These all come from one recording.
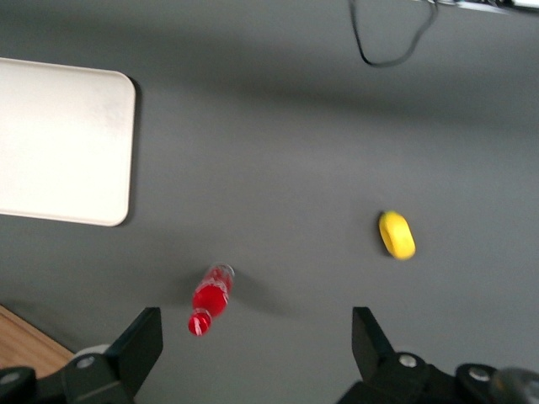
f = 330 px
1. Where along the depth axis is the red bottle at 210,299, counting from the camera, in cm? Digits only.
46.8
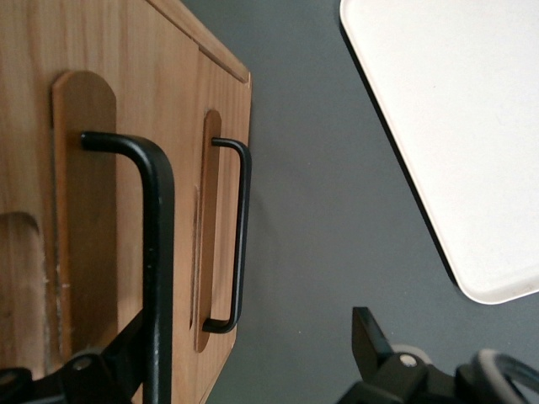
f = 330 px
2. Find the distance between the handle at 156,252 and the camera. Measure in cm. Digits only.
12.2
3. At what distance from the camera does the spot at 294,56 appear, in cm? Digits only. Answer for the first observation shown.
55.8
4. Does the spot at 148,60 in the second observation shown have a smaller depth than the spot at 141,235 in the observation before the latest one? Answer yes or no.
yes
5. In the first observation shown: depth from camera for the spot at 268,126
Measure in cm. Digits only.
57.2
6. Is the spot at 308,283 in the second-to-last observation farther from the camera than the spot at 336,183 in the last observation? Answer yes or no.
yes
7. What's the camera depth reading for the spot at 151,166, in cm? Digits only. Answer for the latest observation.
12.0
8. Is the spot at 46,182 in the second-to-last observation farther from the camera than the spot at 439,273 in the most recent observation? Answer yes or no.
yes
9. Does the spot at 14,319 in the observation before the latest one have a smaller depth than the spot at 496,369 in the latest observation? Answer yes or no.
no
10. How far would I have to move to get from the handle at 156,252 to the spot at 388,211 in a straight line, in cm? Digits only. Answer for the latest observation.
30.9
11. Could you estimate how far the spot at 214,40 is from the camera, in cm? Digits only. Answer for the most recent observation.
26.8
